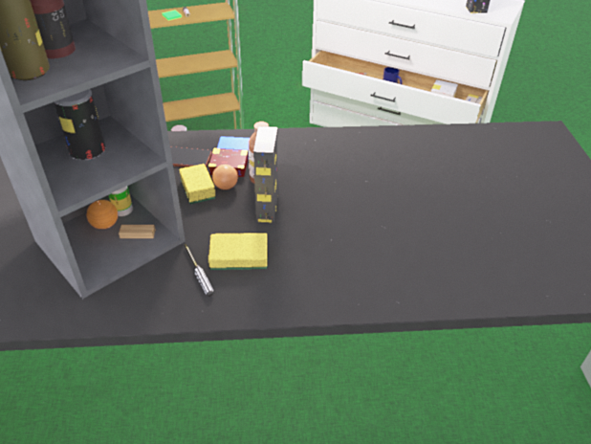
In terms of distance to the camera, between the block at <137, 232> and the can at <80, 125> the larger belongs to the block.
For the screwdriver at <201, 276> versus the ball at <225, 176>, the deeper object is the ball.
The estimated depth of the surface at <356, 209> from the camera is one hundred twenty-eight centimetres.
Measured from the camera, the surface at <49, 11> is eighty-six centimetres away.
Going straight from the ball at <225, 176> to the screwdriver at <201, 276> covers twenty-seven centimetres.
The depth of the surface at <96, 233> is one hundred nineteen centimetres.
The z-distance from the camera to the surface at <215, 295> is one hundred nine centimetres.
